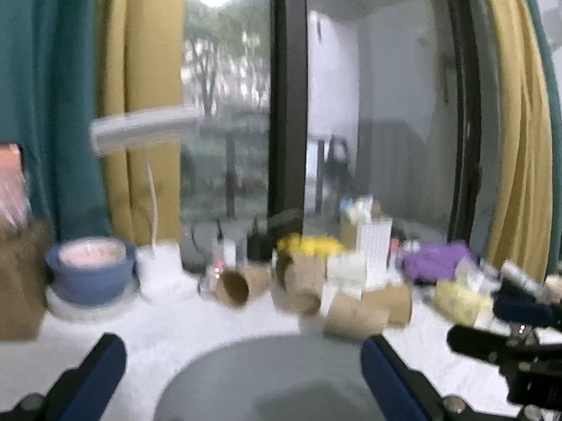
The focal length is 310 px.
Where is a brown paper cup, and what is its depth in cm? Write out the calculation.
Location: (357, 320)
Opposite edges: (349, 338), (362, 301)
Apparent size = sqrt((362 - 349)^2 + (338 - 301)^2) = 39 px
Real size: about 5.4 cm
Distance from the camera = focal length * real size / apparent size = 310 * 5.4 / 39 = 42.9 cm
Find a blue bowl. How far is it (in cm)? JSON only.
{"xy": [82, 286], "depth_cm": 44.3}
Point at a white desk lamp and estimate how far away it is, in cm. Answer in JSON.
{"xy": [164, 279], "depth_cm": 57.0}
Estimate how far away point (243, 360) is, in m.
0.393
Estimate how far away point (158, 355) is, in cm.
39.2
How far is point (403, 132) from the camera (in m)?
0.873
